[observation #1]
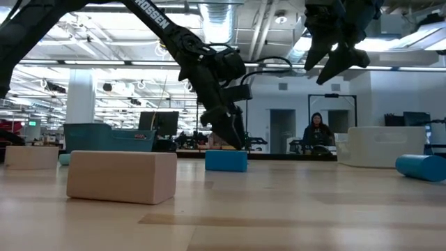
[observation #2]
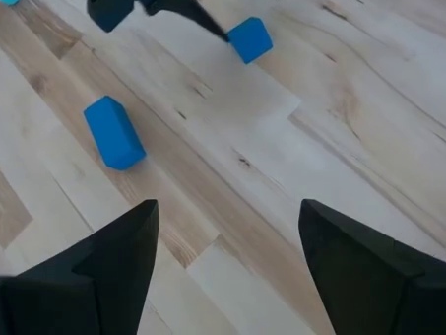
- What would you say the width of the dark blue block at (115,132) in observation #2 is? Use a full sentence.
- The span of the dark blue block at (115,132) in observation #2 from edge to edge is 3.8 cm.
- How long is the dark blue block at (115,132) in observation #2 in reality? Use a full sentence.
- Taking its longest dimension, the dark blue block at (115,132) in observation #2 measures about 6.8 cm.
